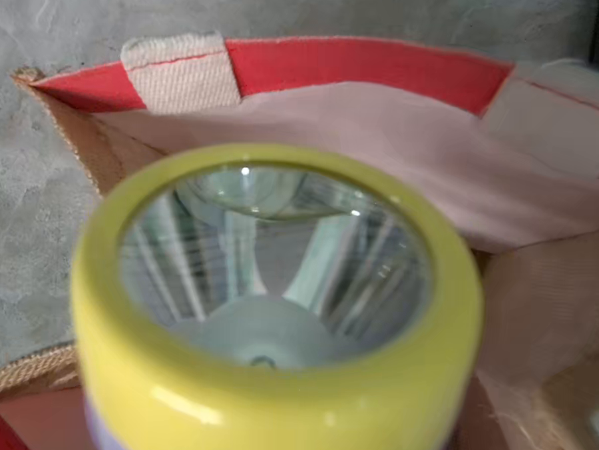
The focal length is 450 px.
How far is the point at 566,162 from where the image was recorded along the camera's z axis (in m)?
0.158

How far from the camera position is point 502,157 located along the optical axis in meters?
0.170

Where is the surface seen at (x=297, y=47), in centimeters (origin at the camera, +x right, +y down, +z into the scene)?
(-0.1, -5.6, 14.8)

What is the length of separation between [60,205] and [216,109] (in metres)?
0.275

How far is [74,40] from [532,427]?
445 millimetres

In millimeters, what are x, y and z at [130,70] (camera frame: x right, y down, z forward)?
(-62, -53, 152)

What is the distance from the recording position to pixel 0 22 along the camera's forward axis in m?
0.409

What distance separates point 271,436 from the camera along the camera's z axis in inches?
2.18

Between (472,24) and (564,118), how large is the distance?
0.930 feet

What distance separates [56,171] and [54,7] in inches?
6.47

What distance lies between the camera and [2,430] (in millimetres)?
154

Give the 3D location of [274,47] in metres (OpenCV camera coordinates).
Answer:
(-0.009, -0.057, 0.148)

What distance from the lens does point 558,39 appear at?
0.383 m

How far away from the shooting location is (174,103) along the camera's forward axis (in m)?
0.170

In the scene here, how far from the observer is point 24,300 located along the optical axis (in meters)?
0.371

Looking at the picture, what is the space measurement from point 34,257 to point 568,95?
1.302 feet

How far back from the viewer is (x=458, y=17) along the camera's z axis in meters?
0.389
